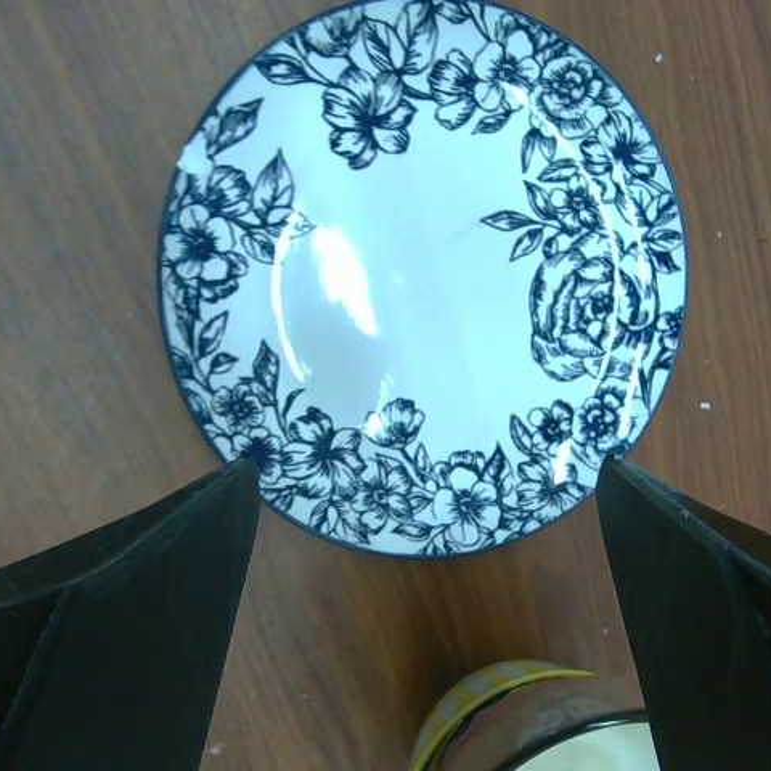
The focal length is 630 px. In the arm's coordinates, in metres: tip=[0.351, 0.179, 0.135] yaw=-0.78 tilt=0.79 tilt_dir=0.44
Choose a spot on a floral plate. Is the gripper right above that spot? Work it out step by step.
Floral plate: at (424, 257)
Spot straight below the gripper: (338, 402)
Offset right in the image ≈ 0.036 m
Offset up in the image ≈ 0.057 m
Image right, in the arm's axes = (cos(yaw), sin(yaw)) = (cos(-0.78), sin(-0.78)) = (0.711, -0.703)
Image up, in the arm's axes = (-sin(yaw), cos(yaw)) = (0.703, 0.711)
Move = offset right × image right + offset up × image up = 0.036 × (0.711, -0.703) + 0.057 × (0.703, 0.711) = (0.066, 0.015) m
Goal = tip + move = (0.351, 0.179) + (0.066, 0.015) = (0.417, 0.194) m
Distance to move = √(0.066² + 0.015²) = 0.068 m
Lined up (within 0.02 m)? 0.068 ≥ 0.02, so no
